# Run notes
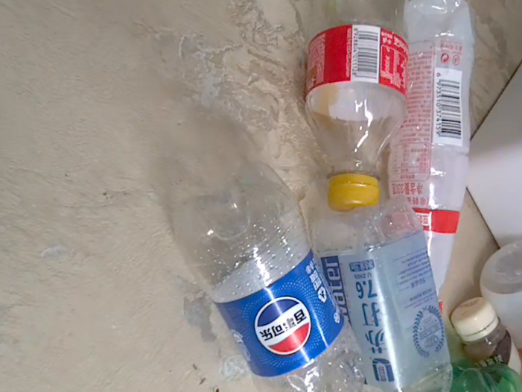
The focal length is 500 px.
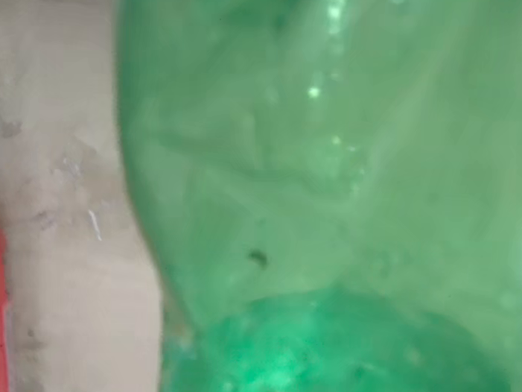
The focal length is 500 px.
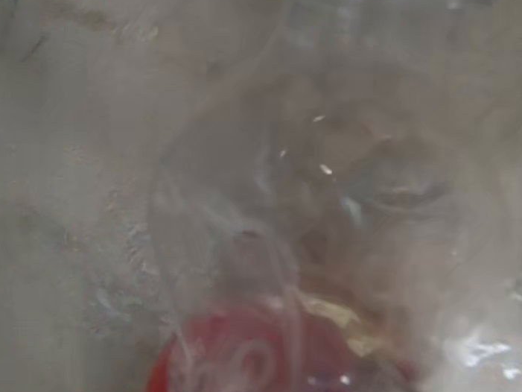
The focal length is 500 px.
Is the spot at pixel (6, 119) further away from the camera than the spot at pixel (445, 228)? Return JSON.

{"result": true}

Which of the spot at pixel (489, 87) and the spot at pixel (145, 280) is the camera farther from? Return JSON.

{"result": "spot at pixel (145, 280)"}

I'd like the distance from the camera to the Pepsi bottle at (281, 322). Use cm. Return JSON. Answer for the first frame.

{"result_cm": 23.0}

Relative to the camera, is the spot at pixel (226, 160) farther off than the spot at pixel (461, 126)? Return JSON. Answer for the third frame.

{"result": true}

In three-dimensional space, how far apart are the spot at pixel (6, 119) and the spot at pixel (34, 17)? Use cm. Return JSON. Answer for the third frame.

{"result_cm": 3.1}

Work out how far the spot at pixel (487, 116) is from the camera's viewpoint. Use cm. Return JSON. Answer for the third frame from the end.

{"result_cm": 43.3}

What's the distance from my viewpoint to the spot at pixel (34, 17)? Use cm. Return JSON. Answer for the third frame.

{"result_cm": 14.6}

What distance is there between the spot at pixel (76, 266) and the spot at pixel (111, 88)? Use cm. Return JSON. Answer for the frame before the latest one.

{"result_cm": 6.8}

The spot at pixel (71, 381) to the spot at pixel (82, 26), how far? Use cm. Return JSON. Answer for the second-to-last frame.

{"result_cm": 13.4}

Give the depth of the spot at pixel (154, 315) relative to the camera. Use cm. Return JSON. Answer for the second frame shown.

{"result_cm": 21.2}

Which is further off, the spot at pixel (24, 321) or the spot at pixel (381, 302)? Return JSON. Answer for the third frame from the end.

{"result": "spot at pixel (381, 302)"}

